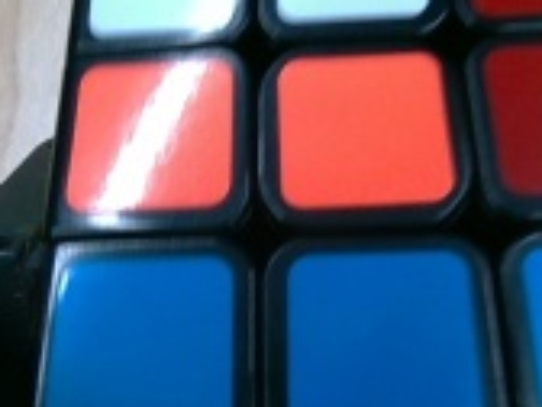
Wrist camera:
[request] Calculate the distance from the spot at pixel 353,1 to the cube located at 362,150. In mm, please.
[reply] Measured point to point, the spot at pixel 353,1 and the cube located at 362,150 are 16mm apart.
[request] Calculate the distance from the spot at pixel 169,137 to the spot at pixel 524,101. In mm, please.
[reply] Measured point to point, the spot at pixel 169,137 and the spot at pixel 524,101 are 31mm apart.
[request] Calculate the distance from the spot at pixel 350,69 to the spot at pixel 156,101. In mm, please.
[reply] Measured point to point, the spot at pixel 350,69 and the spot at pixel 156,101 are 18mm apart.
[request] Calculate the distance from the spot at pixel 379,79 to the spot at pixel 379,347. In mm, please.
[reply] Measured point to point, the spot at pixel 379,79 and the spot at pixel 379,347 are 24mm apart.
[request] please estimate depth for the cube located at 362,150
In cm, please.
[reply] From the lens, the cube located at 362,150 is about 6.0cm away.
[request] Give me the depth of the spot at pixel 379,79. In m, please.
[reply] In camera coordinates, the spot at pixel 379,79 has a depth of 0.062m.
